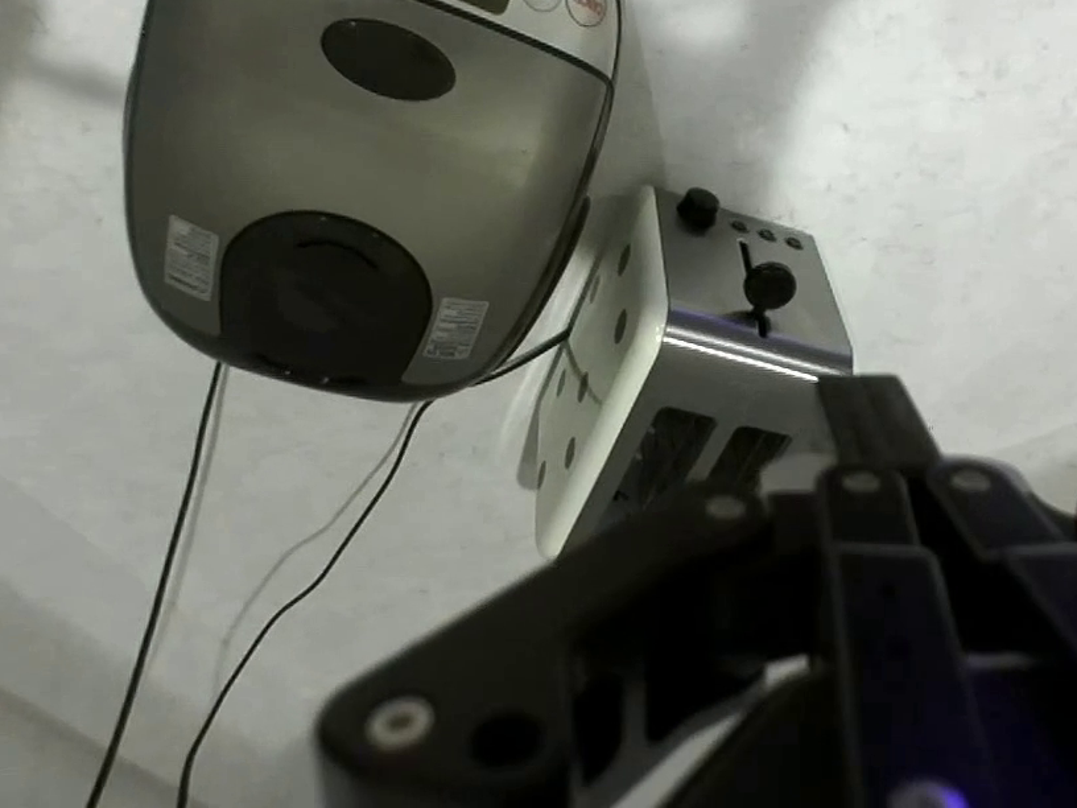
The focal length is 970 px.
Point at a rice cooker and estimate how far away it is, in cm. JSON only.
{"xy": [371, 90], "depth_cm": 44.0}
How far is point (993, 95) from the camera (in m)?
0.696
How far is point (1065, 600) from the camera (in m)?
0.095
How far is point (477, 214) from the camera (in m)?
0.482
